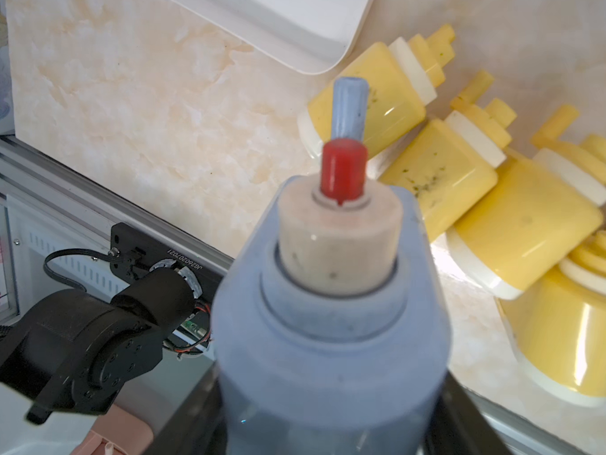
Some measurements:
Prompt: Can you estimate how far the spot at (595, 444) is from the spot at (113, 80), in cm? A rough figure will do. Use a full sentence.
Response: Between the spot at (113, 80) and the spot at (595, 444), the distance is 53 centimetres.

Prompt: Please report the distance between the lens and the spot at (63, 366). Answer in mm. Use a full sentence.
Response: Looking through the camera, the spot at (63, 366) is about 226 millimetres away.

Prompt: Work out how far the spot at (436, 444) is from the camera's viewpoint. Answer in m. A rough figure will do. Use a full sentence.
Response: The spot at (436, 444) lies at roughly 0.08 metres from the camera.

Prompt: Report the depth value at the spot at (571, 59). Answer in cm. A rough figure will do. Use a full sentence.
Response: The estimated depth of the spot at (571, 59) from the camera is 17 centimetres.

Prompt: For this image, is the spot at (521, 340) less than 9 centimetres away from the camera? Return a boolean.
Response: false

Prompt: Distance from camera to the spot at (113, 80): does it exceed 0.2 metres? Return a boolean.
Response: true

